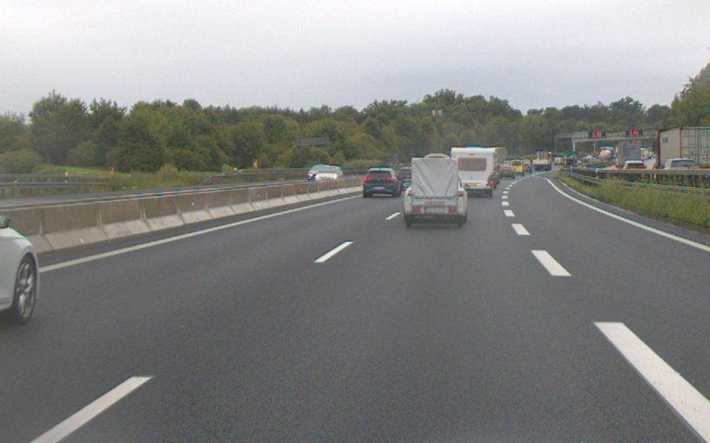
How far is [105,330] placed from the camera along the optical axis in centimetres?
1246

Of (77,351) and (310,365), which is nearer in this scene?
(310,365)

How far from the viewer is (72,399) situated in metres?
8.85

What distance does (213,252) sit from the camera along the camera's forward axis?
23.9 meters

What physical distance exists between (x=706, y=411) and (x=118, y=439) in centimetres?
365

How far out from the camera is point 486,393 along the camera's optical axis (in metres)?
8.83

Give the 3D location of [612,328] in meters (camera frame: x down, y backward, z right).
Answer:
(1.02, -12.53, 2.55)

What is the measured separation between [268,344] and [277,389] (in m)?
2.31

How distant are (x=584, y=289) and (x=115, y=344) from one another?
7.40m

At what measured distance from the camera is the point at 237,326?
12710mm

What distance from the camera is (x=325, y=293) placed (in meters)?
16.6

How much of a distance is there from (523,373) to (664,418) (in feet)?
6.54

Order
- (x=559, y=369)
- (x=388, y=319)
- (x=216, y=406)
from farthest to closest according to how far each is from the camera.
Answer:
(x=388, y=319) → (x=559, y=369) → (x=216, y=406)

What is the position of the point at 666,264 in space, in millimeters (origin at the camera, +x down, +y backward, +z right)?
(697, -21127, 5235)

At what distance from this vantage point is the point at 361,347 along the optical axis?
11.3 metres

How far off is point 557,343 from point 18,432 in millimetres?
5192

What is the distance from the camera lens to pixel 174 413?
27.5 ft

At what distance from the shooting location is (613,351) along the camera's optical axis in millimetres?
11006

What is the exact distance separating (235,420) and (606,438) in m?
2.31

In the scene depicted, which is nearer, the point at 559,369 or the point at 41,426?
the point at 41,426

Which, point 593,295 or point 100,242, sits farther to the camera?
point 100,242

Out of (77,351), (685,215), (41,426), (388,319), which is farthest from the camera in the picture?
(685,215)

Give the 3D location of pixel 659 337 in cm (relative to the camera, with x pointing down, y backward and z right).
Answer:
(106, -1203, 290)
